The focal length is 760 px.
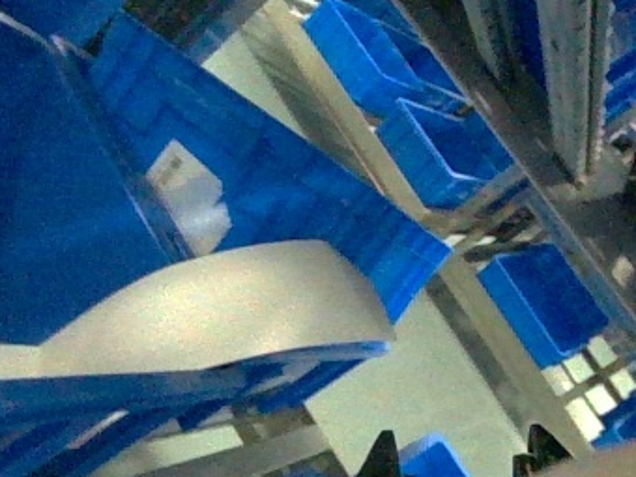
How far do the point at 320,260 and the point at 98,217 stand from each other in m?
0.193

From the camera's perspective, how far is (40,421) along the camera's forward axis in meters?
0.354

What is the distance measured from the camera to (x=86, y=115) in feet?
2.255

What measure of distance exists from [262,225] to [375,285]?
115 mm

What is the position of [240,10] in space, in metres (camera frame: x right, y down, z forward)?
(-0.084, -0.252, 0.861)

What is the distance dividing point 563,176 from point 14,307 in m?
0.511

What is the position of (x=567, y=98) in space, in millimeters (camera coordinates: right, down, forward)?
(210, -118, 624)

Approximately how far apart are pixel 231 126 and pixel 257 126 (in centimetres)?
2.3

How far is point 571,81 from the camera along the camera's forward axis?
578mm

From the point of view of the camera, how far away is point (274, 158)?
2.237 ft

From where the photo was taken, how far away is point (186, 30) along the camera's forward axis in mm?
840

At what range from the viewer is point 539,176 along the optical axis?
28.26 inches

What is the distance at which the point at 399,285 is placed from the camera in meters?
0.681

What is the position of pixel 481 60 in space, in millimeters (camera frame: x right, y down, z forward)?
(174, -189, 801)

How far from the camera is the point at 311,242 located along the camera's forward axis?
65.6 cm

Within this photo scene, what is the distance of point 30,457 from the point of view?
39.0cm
